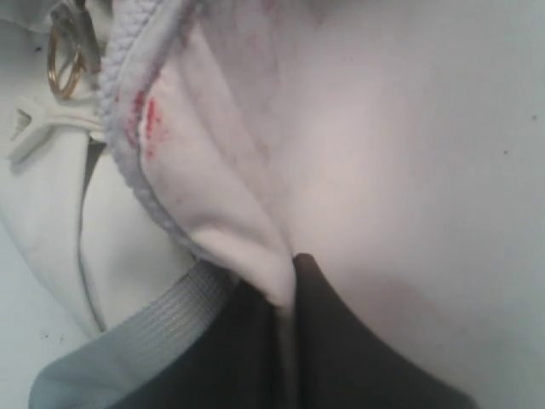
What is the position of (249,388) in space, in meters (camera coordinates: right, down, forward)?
(-0.003, 0.029, 0.061)

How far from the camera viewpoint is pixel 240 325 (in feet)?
0.271

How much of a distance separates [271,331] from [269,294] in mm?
18

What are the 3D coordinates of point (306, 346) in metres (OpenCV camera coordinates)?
(0.006, 0.028, 0.074)

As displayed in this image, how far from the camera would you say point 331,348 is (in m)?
0.073

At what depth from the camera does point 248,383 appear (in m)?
0.066

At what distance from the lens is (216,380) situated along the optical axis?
6.4cm

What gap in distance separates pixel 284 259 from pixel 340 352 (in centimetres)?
4.1

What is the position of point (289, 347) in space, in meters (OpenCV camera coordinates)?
(0.004, 0.040, 0.104)

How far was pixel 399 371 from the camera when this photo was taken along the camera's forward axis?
0.210 feet

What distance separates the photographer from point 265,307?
9.2 cm

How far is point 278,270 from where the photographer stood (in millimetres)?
105

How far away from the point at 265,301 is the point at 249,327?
12mm

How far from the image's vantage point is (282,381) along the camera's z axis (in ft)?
0.352

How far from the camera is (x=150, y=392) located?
6.1cm
